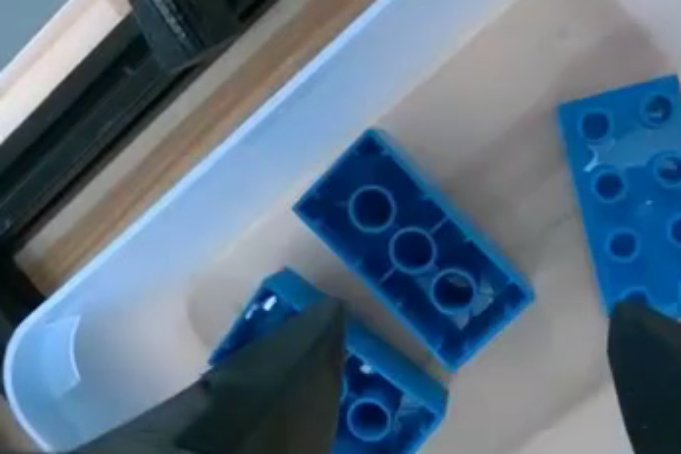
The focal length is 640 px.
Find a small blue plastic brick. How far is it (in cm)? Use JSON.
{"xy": [383, 219], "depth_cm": 17.3}
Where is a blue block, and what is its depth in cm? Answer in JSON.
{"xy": [393, 403], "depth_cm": 18.6}
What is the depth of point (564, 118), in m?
0.168
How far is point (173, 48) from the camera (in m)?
0.171
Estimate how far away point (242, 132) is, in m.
0.130
